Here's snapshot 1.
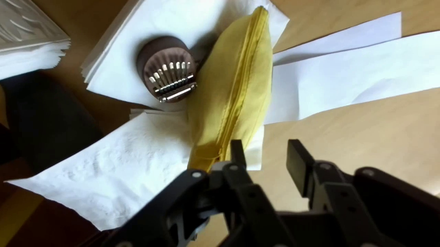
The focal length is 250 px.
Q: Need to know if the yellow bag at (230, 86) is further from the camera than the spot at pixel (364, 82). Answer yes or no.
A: No
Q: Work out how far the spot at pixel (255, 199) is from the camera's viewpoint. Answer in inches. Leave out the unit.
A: 3.7
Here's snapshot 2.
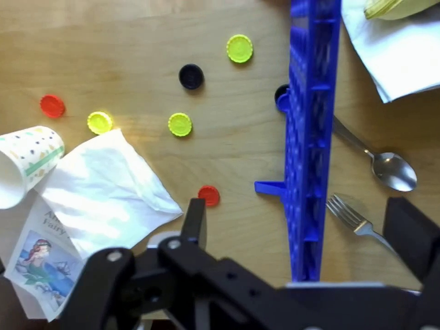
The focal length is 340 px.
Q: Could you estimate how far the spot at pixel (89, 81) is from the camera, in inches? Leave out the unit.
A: 18.9
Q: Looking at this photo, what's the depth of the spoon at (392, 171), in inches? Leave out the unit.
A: 17.8
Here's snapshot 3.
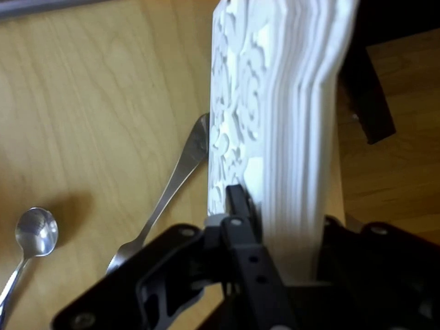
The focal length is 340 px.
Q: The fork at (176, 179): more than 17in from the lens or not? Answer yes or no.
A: No
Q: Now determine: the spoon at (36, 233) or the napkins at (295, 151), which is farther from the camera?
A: spoon
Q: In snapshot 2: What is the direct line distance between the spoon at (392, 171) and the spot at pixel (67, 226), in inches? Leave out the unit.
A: 19.0
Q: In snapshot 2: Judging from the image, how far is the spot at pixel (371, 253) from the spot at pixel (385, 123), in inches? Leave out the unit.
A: 8.3
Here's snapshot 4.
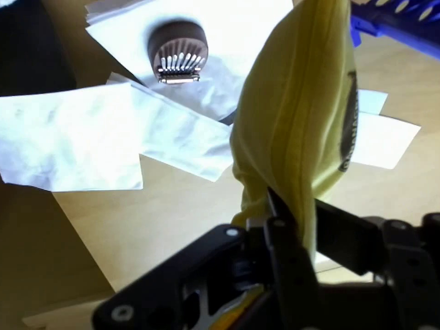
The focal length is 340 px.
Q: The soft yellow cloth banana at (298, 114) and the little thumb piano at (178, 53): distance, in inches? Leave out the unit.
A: 7.2
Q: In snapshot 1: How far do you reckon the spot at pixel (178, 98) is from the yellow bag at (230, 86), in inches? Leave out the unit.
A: 2.3
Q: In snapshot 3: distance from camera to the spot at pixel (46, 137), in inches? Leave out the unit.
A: 11.6
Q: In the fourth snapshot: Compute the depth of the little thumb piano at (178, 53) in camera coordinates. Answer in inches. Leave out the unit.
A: 11.3
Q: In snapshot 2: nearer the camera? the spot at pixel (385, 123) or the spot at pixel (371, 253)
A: spot at pixel (385, 123)
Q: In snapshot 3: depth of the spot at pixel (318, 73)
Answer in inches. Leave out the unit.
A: 4.7
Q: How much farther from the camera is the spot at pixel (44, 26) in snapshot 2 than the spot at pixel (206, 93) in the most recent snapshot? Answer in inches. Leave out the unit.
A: 3.8
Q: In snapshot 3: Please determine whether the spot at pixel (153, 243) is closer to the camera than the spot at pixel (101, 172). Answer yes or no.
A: Yes
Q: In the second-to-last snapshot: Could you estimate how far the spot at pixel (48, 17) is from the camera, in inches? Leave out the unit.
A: 10.5
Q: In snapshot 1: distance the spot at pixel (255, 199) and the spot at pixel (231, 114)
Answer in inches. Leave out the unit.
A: 6.0
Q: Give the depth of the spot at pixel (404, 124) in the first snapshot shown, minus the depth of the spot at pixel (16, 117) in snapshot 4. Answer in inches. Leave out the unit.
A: 2.1
